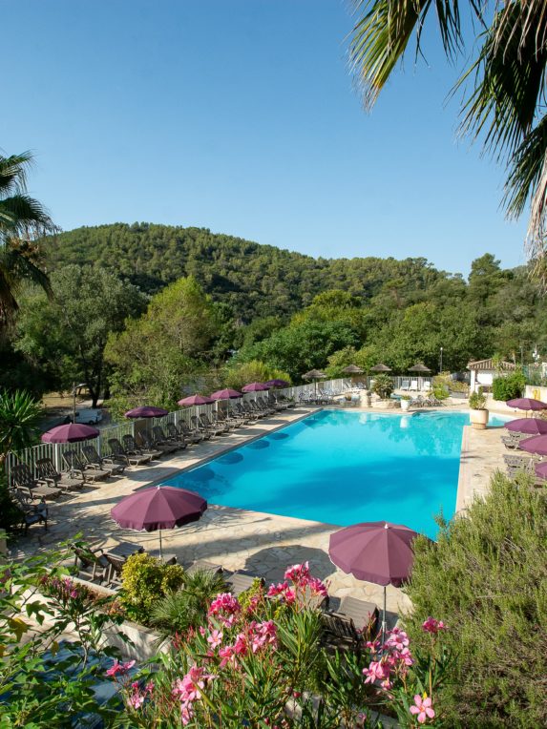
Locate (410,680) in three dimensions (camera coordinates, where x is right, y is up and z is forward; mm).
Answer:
(761, -1752, 2463)

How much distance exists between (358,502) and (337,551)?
24.0 feet

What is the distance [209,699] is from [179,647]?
3.74 ft

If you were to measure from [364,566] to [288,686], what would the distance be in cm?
236

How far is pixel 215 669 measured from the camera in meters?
2.18

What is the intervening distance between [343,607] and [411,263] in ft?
245

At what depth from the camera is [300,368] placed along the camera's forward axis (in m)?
31.0

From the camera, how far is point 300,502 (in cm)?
1182

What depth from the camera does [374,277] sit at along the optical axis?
229ft

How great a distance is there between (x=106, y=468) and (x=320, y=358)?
21.9 m

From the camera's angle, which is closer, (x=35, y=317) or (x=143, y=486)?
(x=143, y=486)

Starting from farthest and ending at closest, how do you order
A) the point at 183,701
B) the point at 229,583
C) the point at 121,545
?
1. the point at 121,545
2. the point at 229,583
3. the point at 183,701

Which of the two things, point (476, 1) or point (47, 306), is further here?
point (47, 306)

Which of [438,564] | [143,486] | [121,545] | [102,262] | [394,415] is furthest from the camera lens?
[102,262]

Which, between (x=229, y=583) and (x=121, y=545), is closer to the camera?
(x=229, y=583)

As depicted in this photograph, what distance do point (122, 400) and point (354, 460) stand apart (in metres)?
8.90

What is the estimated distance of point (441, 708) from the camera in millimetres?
2406

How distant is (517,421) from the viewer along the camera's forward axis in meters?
12.5

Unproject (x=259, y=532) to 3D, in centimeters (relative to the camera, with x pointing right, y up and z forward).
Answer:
(-28, -325, 859)

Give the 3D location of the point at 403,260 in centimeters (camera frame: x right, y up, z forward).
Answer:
(2218, 1769, 7600)

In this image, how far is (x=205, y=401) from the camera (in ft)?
53.1

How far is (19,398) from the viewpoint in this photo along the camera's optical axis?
8406 mm

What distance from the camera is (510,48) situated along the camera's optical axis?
2572 millimetres
